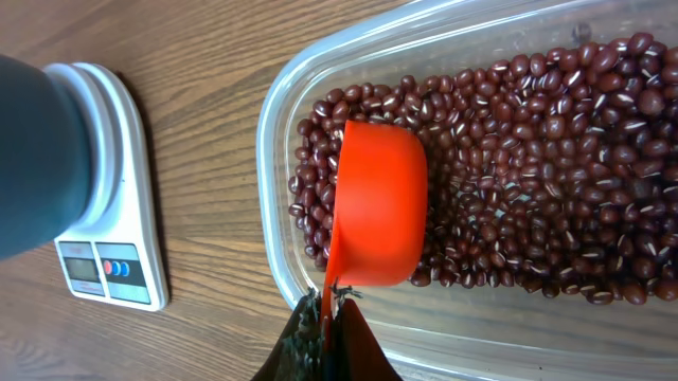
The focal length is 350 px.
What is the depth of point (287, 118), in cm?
13.6
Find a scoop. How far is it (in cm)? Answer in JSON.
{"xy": [382, 175], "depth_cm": 10.7}
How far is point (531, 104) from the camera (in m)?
0.126
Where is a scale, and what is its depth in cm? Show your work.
Position in the image: (107, 245)
Edge pixels: (80, 63), (117, 303)
Size in pixels = sqrt((117 - 80)^2 + (303 - 63)^2) = 243 px
True size ≈ 21.5 cm
Distance from the camera = focal length * true size / size in pixels = 350 * 21.5 / 243 = 31.0 cm
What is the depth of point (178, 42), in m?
0.267
